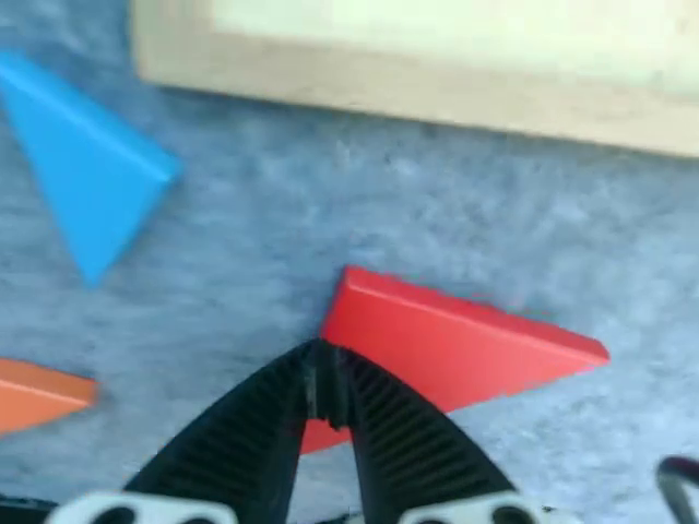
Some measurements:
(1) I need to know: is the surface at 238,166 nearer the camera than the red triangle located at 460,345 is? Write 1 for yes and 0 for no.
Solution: 1
